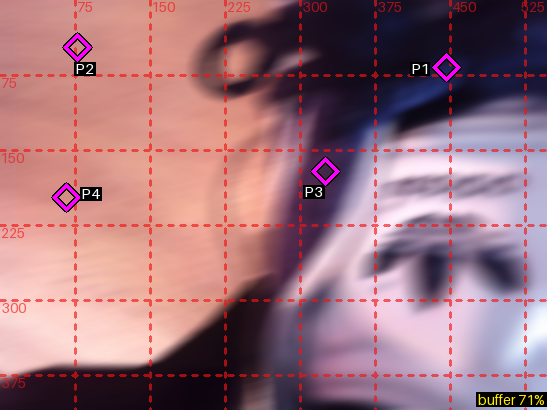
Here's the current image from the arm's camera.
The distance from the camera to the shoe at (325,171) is 7.1 centimeters.
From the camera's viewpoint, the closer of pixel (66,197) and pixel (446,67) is pixel (446,67).
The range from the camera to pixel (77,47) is 16.9 centimeters.
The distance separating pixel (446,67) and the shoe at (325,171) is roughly 2.6 centimeters.
